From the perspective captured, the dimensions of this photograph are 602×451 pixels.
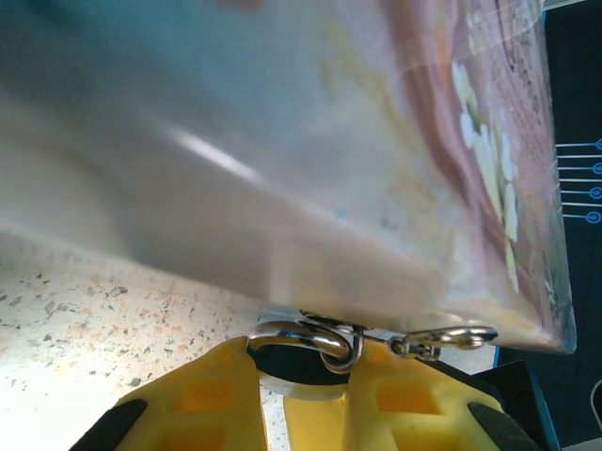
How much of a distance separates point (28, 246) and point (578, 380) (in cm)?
67.5

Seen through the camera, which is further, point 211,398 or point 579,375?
point 579,375

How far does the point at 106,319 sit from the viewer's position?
12.7cm

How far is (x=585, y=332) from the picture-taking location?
0.53 m

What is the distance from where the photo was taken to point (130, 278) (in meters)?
0.13

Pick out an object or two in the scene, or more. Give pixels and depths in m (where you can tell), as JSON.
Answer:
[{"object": "small metal clasp", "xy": [442, 340]}, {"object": "pink illustrated tin", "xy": [376, 188]}, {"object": "padlock", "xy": [299, 365], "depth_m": 0.076}]

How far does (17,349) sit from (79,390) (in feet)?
0.08

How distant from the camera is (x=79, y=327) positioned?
0.12 metres

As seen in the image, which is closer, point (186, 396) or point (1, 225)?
point (186, 396)

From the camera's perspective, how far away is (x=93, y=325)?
0.407 ft

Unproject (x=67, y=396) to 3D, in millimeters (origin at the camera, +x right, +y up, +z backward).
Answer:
(-78, -57, -120)

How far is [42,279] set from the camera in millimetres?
112

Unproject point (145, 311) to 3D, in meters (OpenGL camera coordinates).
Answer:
(-0.059, -0.033, -0.137)

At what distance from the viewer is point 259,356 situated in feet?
0.25

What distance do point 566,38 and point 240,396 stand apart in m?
0.77

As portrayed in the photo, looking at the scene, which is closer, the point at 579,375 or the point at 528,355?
the point at 579,375

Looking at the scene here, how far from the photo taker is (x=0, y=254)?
104mm

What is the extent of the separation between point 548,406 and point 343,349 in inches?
25.25
